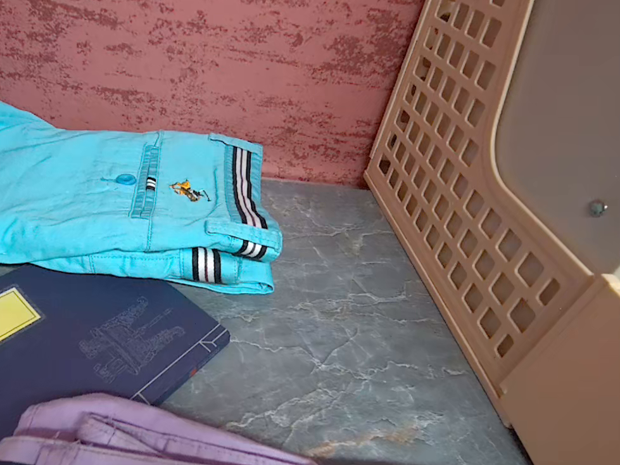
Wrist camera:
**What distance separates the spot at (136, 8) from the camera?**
14.6 inches

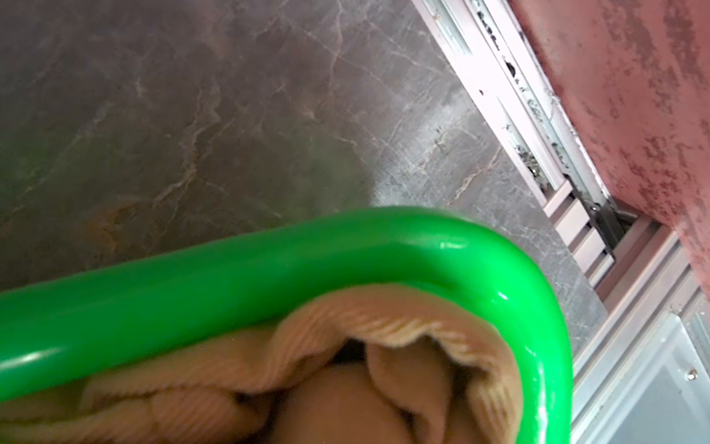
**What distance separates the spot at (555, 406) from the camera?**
4.4 inches

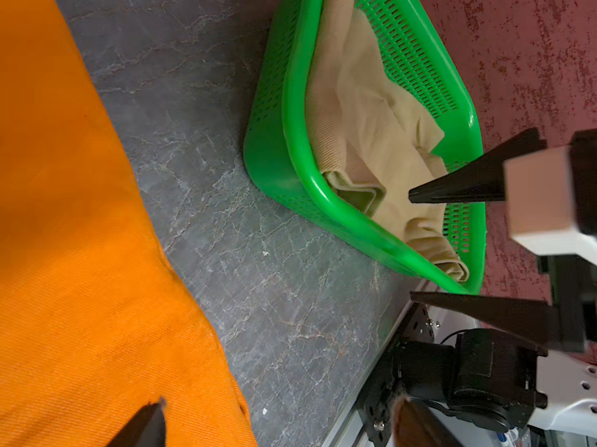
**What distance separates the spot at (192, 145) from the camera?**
10.3 inches

